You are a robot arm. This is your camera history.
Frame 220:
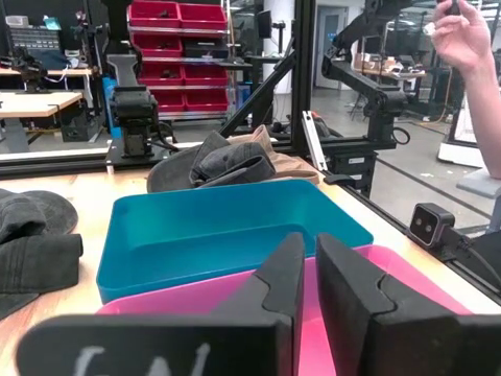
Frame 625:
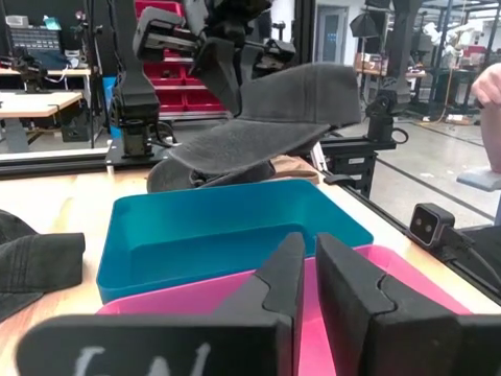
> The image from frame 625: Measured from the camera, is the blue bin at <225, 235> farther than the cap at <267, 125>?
Yes.
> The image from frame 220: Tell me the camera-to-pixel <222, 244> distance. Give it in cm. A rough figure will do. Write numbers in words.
Forty-seven centimetres.
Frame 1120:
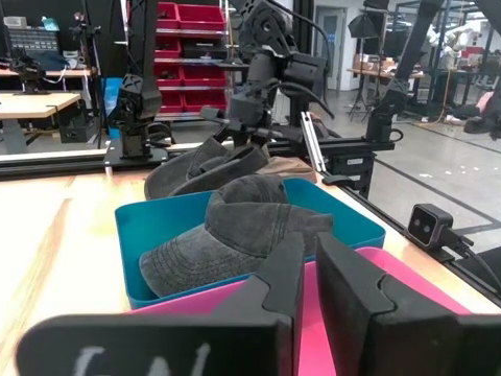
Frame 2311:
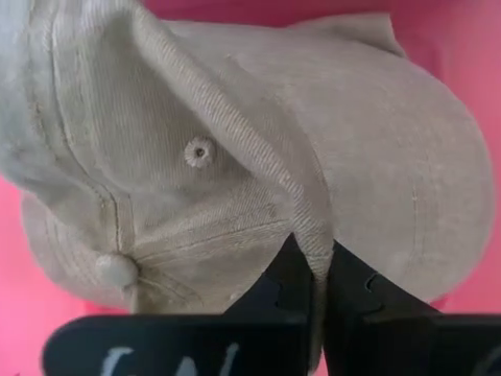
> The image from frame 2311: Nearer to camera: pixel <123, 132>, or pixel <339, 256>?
Pixel <339, 256>.
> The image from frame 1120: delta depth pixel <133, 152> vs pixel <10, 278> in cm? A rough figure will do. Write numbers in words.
Thirty-three centimetres.
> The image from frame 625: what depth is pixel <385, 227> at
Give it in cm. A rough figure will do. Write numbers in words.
Fifty-one centimetres.
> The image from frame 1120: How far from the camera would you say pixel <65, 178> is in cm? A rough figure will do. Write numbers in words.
Seventy-three centimetres.
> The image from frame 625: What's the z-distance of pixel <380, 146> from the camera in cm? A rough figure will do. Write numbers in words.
Ninety centimetres.
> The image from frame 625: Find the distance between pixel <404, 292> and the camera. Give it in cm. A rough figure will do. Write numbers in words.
Six centimetres.
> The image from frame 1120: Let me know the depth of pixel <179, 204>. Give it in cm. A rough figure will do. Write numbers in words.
Forty-three centimetres.
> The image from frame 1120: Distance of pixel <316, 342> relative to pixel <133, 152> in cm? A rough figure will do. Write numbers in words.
Fifty-eight centimetres.
